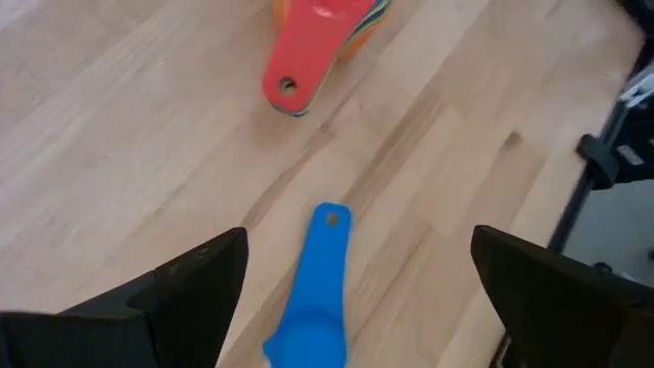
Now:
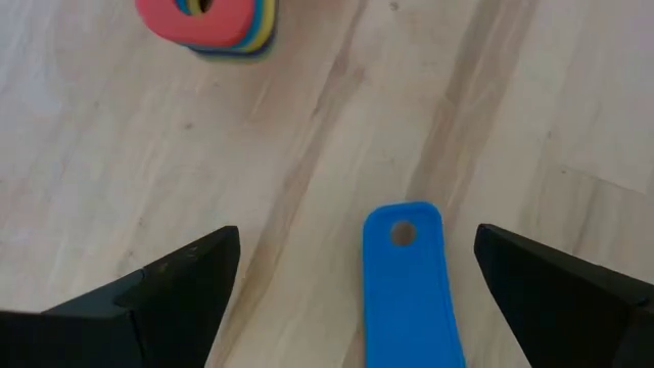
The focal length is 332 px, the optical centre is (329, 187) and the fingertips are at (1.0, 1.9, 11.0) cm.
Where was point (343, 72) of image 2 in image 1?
[325, 131]
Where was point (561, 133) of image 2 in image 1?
[420, 197]
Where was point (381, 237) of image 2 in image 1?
[322, 218]
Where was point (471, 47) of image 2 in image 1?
[391, 140]
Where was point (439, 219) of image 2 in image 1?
[352, 219]
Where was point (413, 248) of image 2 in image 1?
[335, 228]
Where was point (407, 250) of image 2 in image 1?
[332, 228]
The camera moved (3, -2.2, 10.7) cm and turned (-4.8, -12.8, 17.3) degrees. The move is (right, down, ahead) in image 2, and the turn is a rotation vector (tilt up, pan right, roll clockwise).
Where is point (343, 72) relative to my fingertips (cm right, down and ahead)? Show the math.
Same point in image 1: (325, 131)
Lens distortion: small
With the camera's turn undone = (325, 131) rotated by (4.8, 12.8, -17.3) degrees = (378, 94)
Shift in x = 378 - 343 = 35 px
Pixels from centre = 378 - 329 = 49 px
Depth = (focal length · move right - pixels from centre · move ahead) / shift = (332 · 3 - 49 · 10.7) / 35 = (996 - 524.3) / 35 = 471.7 / 35 = 13.5 cm
Right of the camera = (x - centre x) · depth / focal length = (343 - 329) · 13.5 / 332 = 0.6 cm
Down from the camera = (y - centre y) · depth / focal length = (72 - 187) · 13.5 / 332 = -4.7 cm
Offset = (right, down, depth) - fingertips = (0.6, -4.7, 13.5) - (1.0, 1.9, 11.0) = (-0.4, -6.6, 2.5) cm
Would closing now pinch that exact spot? no
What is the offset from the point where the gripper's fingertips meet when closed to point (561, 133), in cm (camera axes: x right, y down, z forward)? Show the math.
Same point in image 1: (420, 197)
Lens distortion: small
With the camera's turn undone = (420, 197) rotated by (4.8, 12.8, -17.3) degrees = (500, 127)
Shift in x = 500 - 561 = -61 px
Pixels from centre = 500 - 329 = 171 px
Depth = (focal length · move right - pixels from centre · move ahead) / shift = (332 · 3 - 171 · 10.7) / (-61) = (996 - 1829.7) / (-61) = -833.7 / (-61) = 13.7 cm
Right of the camera = (x - centre x) · depth / focal length = (561 - 329) · 13.7 / 332 = 9.6 cm
Down from the camera = (y - centre y) · depth / focal length = (133 - 187) · 13.7 / 332 = -2.2 cm
Offset = (right, down, depth) - fingertips = (9.6, -2.2, 13.7) - (1.0, 1.9, 11.0) = (8.6, -4.1, 2.7) cm
Would closing now pinch that exact spot? no
